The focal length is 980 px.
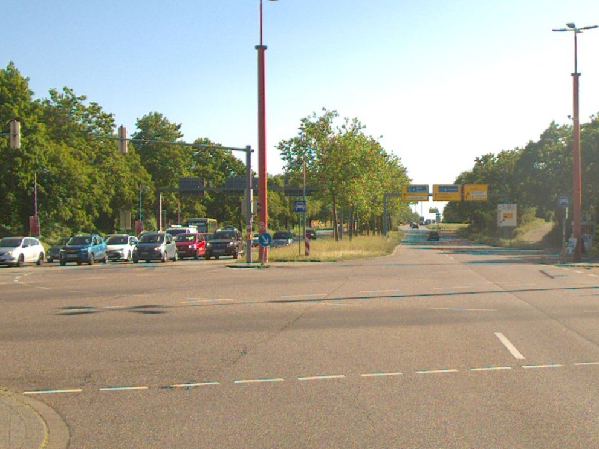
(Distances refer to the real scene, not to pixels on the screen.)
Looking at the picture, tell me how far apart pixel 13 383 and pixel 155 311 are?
896 cm

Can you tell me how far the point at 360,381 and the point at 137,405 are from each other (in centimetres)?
247

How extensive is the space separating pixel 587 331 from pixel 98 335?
301 inches

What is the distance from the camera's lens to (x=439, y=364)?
1168 cm

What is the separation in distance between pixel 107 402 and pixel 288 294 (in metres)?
15.1

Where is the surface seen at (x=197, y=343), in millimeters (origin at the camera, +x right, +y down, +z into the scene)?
(-1405, 1591, 13924)

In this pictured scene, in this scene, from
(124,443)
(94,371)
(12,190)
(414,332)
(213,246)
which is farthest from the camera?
(12,190)

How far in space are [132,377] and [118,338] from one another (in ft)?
13.1

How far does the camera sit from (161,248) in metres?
51.8

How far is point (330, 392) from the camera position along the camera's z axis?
9.76m

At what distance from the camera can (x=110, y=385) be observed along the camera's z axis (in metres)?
10.5

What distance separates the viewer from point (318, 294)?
24.3 m

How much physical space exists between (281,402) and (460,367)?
2948 mm

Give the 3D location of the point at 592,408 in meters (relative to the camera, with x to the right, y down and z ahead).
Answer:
(2.66, 1.60, 8.66)

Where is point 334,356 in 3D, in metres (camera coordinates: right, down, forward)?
(0.45, 1.61, 12.53)

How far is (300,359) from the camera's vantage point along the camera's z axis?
1217 cm

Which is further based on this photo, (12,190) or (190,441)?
(12,190)

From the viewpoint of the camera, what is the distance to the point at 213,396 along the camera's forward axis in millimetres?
9705

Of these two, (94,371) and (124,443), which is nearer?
(124,443)

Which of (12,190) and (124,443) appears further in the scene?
(12,190)

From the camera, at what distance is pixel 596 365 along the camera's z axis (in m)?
11.4

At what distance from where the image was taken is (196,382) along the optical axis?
10559 mm

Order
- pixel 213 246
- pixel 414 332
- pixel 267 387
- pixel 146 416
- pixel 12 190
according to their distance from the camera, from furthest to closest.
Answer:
pixel 12 190 → pixel 213 246 → pixel 414 332 → pixel 267 387 → pixel 146 416
